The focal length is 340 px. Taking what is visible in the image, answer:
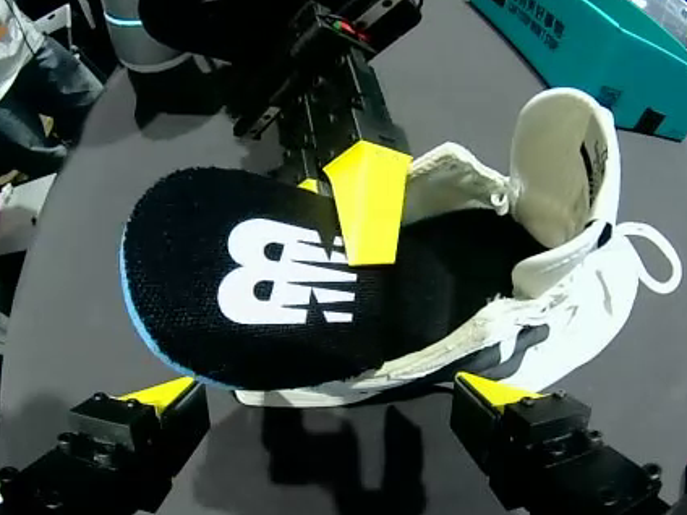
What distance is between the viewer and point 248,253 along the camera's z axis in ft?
0.281

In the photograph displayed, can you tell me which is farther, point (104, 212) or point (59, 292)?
point (104, 212)

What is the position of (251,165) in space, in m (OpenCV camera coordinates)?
(-0.078, -0.079, 0.279)

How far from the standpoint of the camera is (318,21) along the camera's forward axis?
4.26 inches

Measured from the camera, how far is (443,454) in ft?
0.579

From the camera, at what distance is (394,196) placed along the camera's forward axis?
0.112 metres

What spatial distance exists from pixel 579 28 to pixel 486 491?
455 mm

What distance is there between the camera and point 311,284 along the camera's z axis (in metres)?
0.096

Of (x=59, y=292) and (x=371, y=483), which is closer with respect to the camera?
(x=371, y=483)

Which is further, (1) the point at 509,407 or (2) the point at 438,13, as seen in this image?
(2) the point at 438,13

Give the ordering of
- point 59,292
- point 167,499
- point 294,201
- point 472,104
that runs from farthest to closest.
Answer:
point 472,104, point 59,292, point 167,499, point 294,201

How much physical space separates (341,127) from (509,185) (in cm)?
7.9

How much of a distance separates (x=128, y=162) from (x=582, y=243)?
0.364 m

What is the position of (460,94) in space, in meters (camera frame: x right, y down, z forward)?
(0.130, -0.178, 0.331)

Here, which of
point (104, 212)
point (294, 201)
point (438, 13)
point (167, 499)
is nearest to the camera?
point (294, 201)

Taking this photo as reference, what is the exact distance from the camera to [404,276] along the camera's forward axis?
0.128m

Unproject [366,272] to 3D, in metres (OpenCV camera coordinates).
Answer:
(0.008, 0.005, 0.113)

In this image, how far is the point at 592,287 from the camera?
15.3 centimetres

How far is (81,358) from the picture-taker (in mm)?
198

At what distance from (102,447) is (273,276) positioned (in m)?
0.062

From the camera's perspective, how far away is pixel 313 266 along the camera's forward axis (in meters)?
0.099

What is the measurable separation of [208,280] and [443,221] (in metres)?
0.110

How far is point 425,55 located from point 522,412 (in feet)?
1.383
